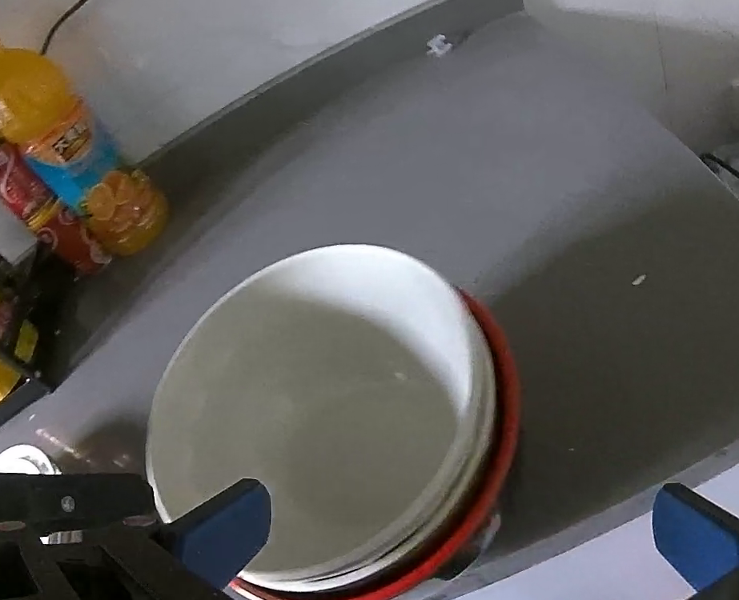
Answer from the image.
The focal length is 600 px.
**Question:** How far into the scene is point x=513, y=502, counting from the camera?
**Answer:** 0.264 m

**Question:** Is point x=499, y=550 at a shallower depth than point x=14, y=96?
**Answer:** Yes

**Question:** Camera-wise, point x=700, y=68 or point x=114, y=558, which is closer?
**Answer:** Point x=114, y=558

